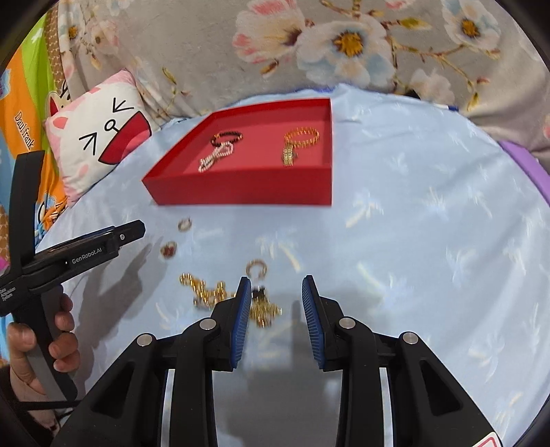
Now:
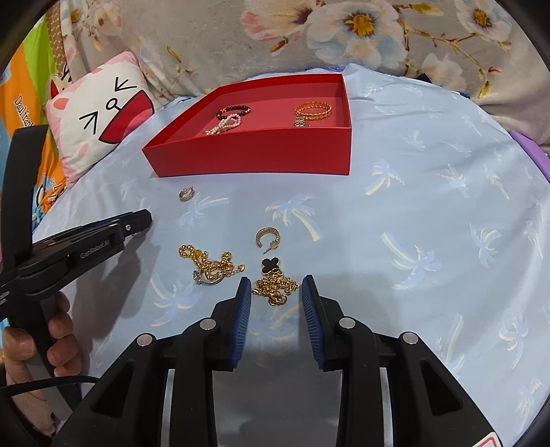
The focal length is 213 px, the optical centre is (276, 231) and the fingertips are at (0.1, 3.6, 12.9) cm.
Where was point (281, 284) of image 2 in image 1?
[267, 309]
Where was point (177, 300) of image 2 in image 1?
[180, 322]
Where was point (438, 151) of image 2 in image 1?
[422, 175]
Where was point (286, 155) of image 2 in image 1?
[273, 191]
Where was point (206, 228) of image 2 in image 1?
[203, 259]
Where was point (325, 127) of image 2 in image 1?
[307, 167]
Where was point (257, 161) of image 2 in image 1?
[247, 195]
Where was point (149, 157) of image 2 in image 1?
[147, 186]
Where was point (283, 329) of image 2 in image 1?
[269, 348]
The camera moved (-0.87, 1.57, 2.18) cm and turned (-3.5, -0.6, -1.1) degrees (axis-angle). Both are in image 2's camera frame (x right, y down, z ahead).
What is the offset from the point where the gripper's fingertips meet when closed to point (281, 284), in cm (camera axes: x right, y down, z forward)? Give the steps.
Match in image 1: (267, 309)
Lens distortion: too large to triangulate
Depth by eye ≈ 13.0 cm
Right of the camera = (x - centre x) · depth / focal length = (281 - 276) · 13.0 / 213 = 0.3 cm
Down from the camera = (y - centre y) · depth / focal length = (284 - 231) · 13.0 / 213 = 3.2 cm
From the fingertips = (right, down, depth) - fingertips = (0.3, 3.2, 13.0) - (0.1, 3.6, 12.9) = (0.2, -0.4, 0.1) cm
Between the fingers? yes
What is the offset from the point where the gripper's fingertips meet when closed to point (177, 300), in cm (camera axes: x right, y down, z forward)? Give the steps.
Match in image 1: (180, 322)
Lens distortion: too large to triangulate
Depth by eye ≈ 13.4 cm
Right of the camera ≈ -7.0 cm
Down from the camera ≈ 4.9 cm
From the fingertips = (right, down, depth) - fingertips = (-7.0, 4.9, 13.4) - (0.1, 3.6, 12.9) = (-7.1, 1.3, 0.5) cm
Between the fingers? no
